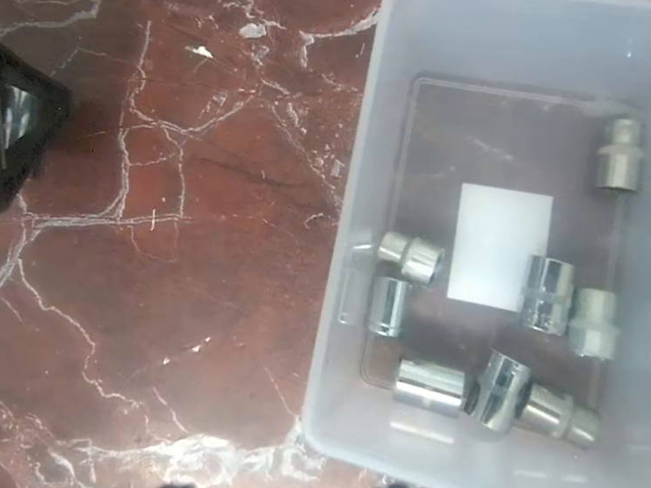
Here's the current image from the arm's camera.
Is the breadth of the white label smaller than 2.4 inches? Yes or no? yes
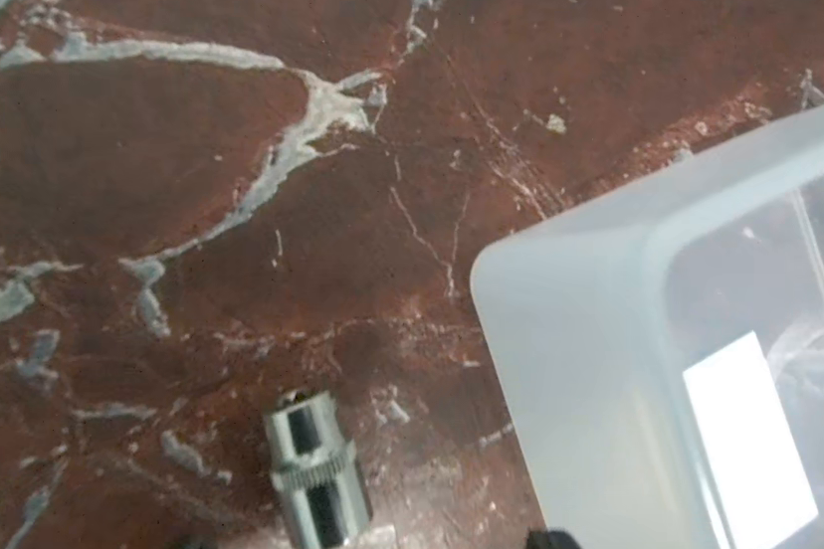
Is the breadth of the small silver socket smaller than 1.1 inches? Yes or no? yes
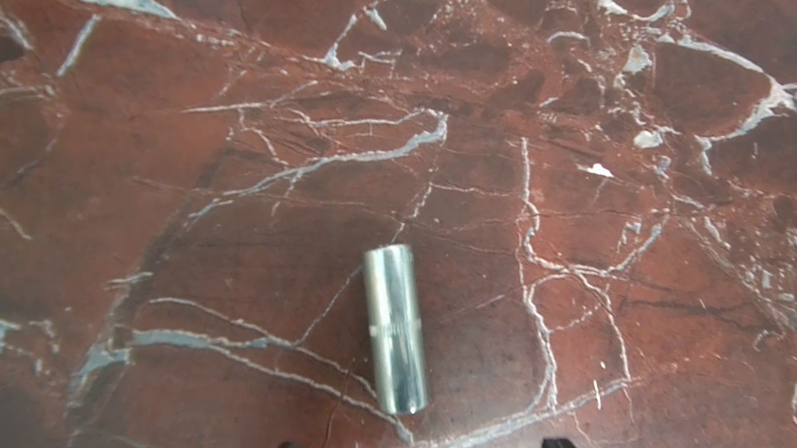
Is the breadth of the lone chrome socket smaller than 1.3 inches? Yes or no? yes
